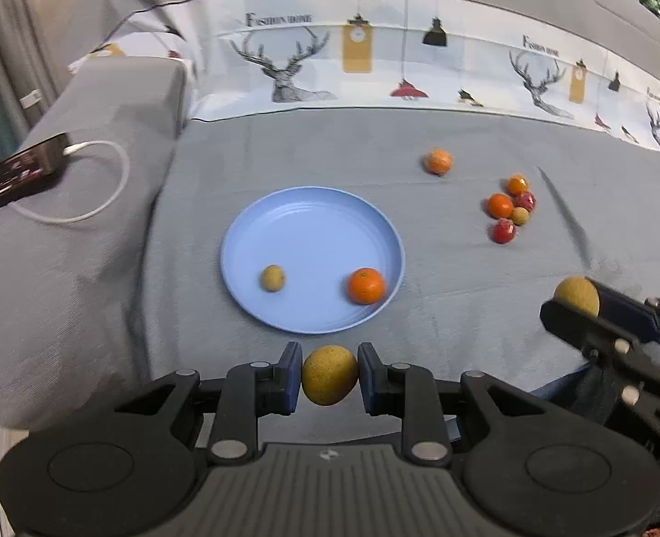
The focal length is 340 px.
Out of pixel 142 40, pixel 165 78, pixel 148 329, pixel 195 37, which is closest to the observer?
pixel 148 329

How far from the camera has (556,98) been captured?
66.4cm

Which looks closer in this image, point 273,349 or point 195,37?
point 273,349

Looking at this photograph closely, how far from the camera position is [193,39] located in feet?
1.655

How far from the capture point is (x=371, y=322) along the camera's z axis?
13.69 inches

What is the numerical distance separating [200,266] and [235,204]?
10.7 centimetres

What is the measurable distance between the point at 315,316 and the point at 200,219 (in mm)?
200

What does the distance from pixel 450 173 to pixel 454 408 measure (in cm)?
46.9

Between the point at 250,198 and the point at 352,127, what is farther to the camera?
the point at 352,127

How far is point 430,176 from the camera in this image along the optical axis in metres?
0.486

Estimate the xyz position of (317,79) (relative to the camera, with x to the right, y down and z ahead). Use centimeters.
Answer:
(-2.6, -38.3, 61.3)

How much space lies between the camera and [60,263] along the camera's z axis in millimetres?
213

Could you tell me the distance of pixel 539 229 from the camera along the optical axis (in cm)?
43.6

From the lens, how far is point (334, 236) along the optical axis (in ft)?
1.315

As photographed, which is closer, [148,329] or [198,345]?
[148,329]

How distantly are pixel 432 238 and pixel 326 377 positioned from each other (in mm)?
333

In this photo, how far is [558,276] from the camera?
38.8 cm

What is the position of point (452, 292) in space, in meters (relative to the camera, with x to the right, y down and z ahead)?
(0.141, 0.028, 0.372)

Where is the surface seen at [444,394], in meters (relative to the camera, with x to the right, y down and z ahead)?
(0.033, 0.036, 0.090)

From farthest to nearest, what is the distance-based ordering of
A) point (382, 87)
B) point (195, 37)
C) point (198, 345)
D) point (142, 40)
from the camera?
point (382, 87) → point (195, 37) → point (142, 40) → point (198, 345)

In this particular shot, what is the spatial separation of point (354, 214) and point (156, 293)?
24.9cm

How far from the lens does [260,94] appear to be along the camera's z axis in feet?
1.979

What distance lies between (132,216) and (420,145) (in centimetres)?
44.5
